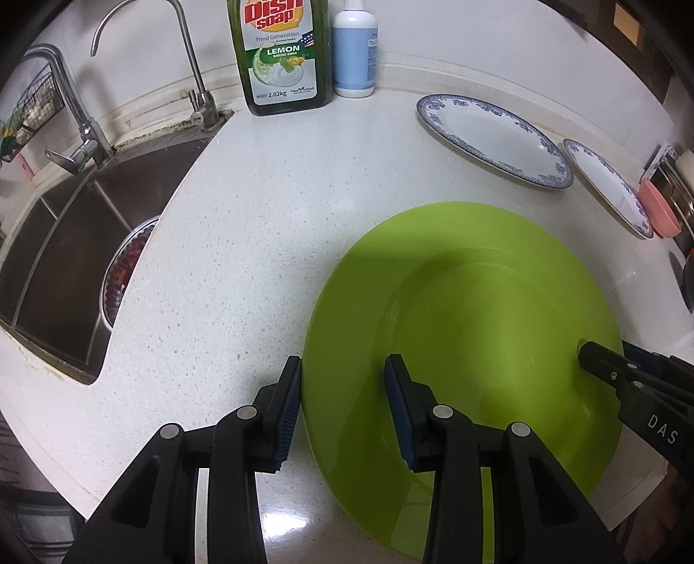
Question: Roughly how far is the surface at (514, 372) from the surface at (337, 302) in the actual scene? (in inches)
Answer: roughly 4.3 in

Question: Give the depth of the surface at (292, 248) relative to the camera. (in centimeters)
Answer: roughly 16.8 cm

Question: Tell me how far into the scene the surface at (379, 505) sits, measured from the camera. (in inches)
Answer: roughly 3.3 in

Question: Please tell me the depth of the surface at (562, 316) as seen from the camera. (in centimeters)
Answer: roughly 13.8 cm

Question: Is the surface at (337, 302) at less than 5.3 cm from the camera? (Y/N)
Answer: N

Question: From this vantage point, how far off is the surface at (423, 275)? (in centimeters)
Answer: roughly 14.6 cm

